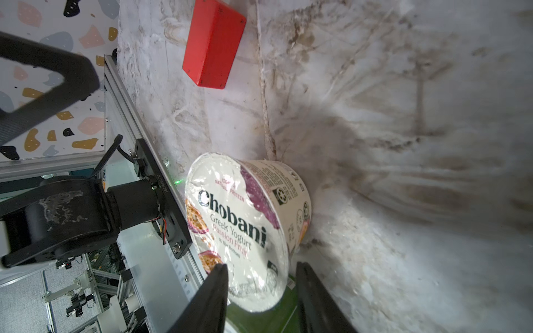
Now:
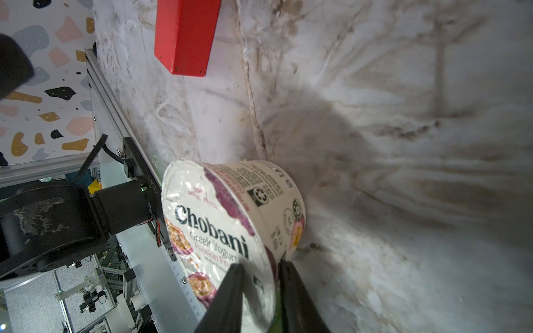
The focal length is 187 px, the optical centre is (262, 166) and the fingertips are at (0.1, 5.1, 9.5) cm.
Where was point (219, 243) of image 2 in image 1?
[236, 229]
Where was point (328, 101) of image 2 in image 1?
[332, 117]
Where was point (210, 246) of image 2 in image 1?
[227, 230]
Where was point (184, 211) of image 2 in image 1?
[207, 195]
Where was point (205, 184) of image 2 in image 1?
[236, 178]
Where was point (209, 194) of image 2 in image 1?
[238, 187]
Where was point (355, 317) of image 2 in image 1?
[350, 306]
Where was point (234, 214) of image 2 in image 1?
[261, 208]
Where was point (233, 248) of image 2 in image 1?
[250, 236]
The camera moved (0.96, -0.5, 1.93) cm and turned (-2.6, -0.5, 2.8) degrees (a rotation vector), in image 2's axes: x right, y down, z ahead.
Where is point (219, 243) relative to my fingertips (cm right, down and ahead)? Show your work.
Same point in image 1: (236, 229)
Lens distortion: small
Without the rotation = (236, 229) rotated by (2.6, 0.5, -2.8) degrees = (241, 221)
Shift in x = 241 - 219 = 22 px
Pixels from centre = 241 - 262 = -21 px
Depth = (focal length * move right - pixels from centre * move ahead) / shift = (187 * 0.96 - (-21) * 1.93) / 22 = (179.52 - (-40.53)) / 22 = 220.05 / 22 = 10.0 cm
Right of the camera ≈ -2.3 cm
Down from the camera ≈ 3.9 cm
From the fingertips = (right, down, depth) - fingertips = (-2.3, 3.9, 10.0) - (0.1, 5.1, 9.5) = (-2.4, -1.2, 0.5) cm
Would closing now pinch that exact spot? maybe
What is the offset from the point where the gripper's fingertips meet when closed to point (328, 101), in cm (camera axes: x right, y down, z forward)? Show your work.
Same point in image 1: (332, 117)
Lens distortion: small
Without the rotation = (332, 117) rotated by (2.6, 0.5, -2.8) degrees = (332, 104)
Shift in x = 332 - 328 = 4 px, too small to triangulate
Depth ≈ 10.0 cm
Right of the camera ≈ 3.5 cm
Down from the camera ≈ -3.2 cm
From the fingertips = (right, down, depth) - fingertips = (3.5, -3.2, 10.0) - (0.1, 5.1, 9.5) = (3.4, -8.3, 0.5) cm
Would closing now pinch that exact spot? no
